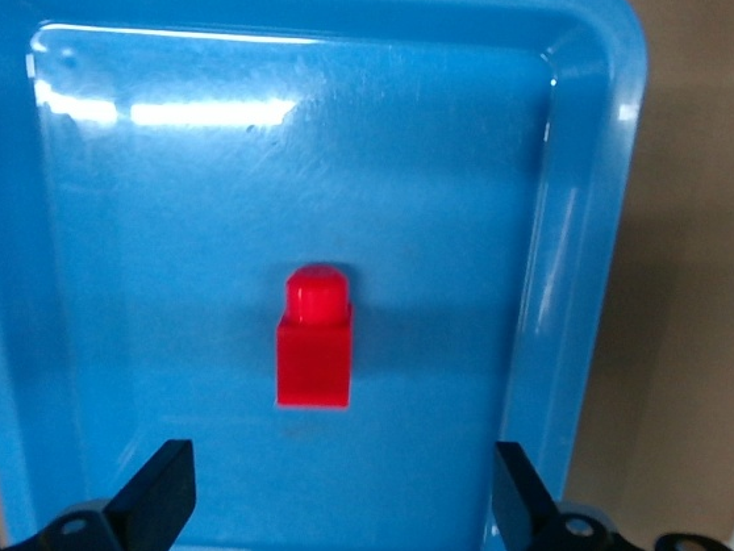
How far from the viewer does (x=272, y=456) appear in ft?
0.866

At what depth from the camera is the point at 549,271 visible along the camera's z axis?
0.730 feet

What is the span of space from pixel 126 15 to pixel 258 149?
6.9cm

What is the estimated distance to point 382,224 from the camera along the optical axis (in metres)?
0.228

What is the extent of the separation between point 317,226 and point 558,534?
0.159 metres

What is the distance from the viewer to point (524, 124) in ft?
0.707

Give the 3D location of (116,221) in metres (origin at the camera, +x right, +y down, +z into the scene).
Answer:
(-0.112, -0.024, 0.228)

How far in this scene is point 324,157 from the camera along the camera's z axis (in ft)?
0.721

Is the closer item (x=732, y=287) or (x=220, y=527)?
(x=732, y=287)

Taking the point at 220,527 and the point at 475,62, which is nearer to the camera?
the point at 475,62

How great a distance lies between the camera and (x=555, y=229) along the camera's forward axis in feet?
0.715

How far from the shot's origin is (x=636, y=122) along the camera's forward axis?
0.614ft

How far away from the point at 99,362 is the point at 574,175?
233 millimetres

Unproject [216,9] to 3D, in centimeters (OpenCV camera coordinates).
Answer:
(-5.6, -9.9, 18.9)

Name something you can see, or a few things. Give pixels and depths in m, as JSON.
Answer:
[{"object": "red block", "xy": [315, 339], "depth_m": 0.211}, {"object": "blue tray", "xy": [582, 221], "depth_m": 0.204}]

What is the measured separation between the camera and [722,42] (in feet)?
0.680

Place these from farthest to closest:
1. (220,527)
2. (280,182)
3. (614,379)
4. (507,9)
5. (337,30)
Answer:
(220,527) > (614,379) > (280,182) > (337,30) > (507,9)

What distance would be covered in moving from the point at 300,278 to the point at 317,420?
83 millimetres
